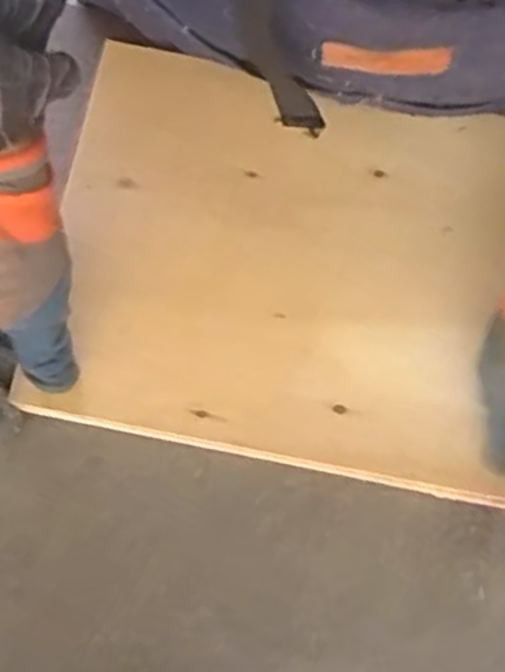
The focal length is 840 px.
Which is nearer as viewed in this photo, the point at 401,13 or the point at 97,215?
the point at 401,13

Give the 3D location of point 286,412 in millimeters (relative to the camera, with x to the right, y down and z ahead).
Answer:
(19, 43, 467)

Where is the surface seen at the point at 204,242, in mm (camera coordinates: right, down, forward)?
(-28, -54, 491)

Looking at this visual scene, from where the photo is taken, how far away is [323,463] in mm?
459

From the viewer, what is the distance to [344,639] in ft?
1.514

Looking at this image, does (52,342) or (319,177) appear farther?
(319,177)

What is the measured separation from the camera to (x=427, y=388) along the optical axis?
459 millimetres

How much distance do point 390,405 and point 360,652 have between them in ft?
0.448

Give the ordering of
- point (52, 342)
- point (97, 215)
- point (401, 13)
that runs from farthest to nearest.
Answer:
1. point (97, 215)
2. point (52, 342)
3. point (401, 13)

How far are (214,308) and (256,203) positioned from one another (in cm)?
7.0

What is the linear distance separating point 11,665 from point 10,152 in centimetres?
27.4

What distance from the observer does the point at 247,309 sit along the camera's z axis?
0.479 m

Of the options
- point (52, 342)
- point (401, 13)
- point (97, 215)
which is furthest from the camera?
point (97, 215)

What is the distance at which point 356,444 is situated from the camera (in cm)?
45.9

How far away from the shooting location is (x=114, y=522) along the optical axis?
18.77 inches

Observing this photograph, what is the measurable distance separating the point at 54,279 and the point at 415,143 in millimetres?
230

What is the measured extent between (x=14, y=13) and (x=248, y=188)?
18.3 cm

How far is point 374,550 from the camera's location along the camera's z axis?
47.3 centimetres

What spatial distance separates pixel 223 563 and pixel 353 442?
3.93 inches

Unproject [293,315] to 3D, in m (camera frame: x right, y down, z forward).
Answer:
(0.024, -0.012, 0.477)

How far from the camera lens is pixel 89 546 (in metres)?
0.475

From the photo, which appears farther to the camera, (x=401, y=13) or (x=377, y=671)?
(x=377, y=671)

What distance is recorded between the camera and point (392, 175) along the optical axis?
497 millimetres
